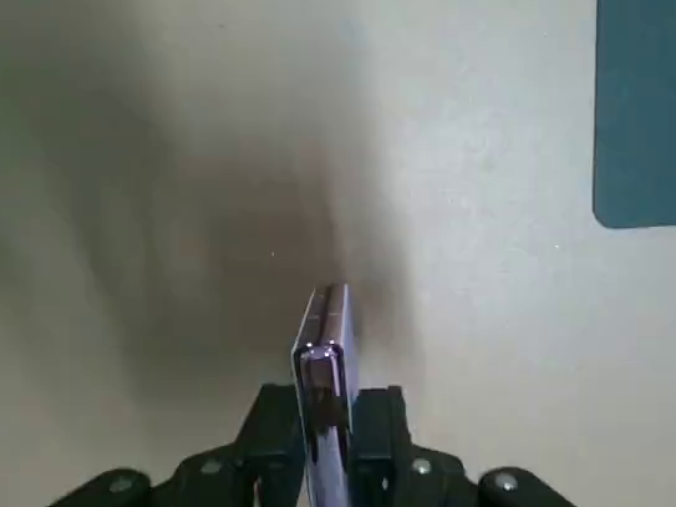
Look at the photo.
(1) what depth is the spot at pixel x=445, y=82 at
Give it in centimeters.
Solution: 20.3 cm
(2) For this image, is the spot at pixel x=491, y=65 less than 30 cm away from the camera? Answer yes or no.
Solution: yes
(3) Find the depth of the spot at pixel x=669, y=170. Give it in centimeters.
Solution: 20.2 cm
